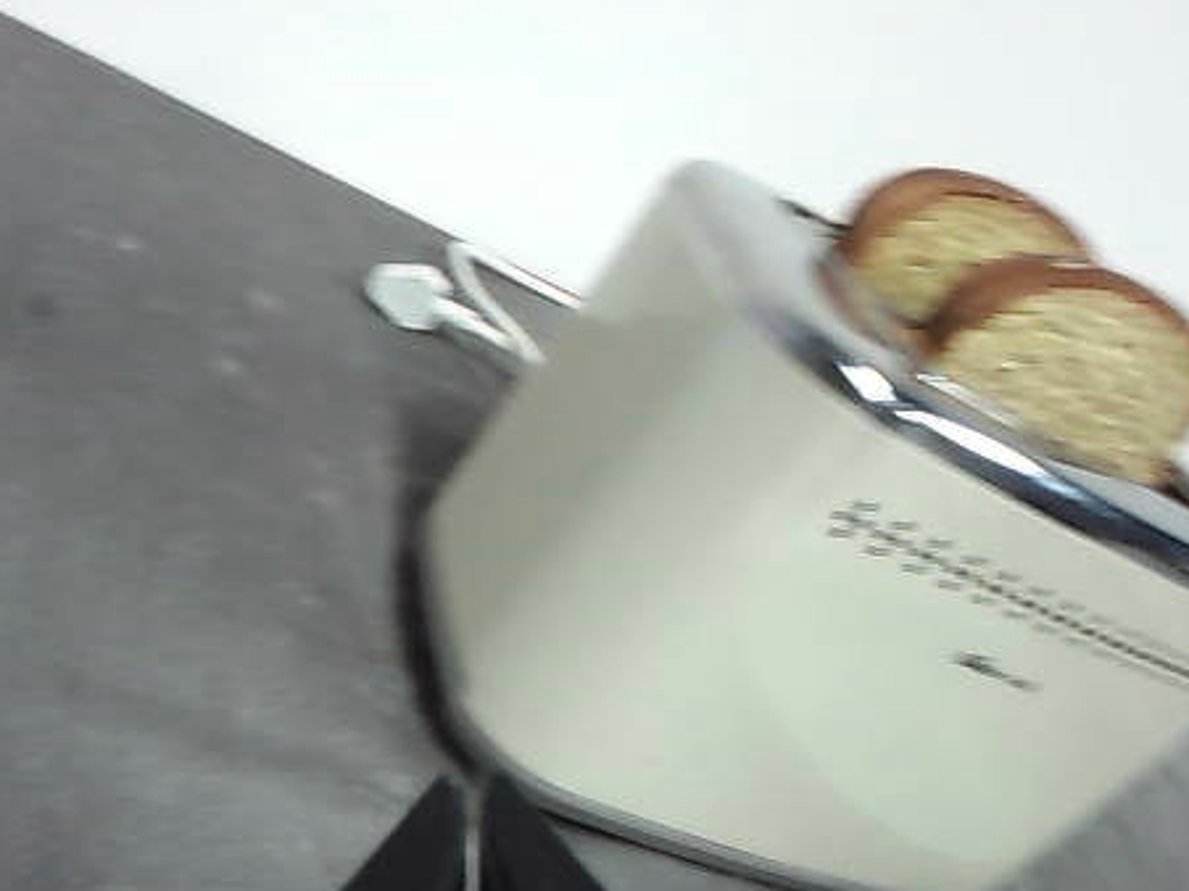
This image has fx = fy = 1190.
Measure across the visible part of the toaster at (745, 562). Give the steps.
Physical span ≈ 24.8 cm
Endpoints: (512, 392), (1089, 813)
Span in the image = √((1089 - 512)² + (813 - 392)²) = 714 px
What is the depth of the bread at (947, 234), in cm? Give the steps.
Physical span ≈ 6.0 cm
Endpoints: (857, 271), (1031, 201)
Span in the image = √((1031 - 857)² + (271 - 201)²) = 188 px
Distance = focal length × physical span / span in the image = 1190 × 6.0 / 188 = 38.0 cm
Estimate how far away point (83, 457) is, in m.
0.411
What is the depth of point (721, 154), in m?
0.785
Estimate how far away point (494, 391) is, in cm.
63.3
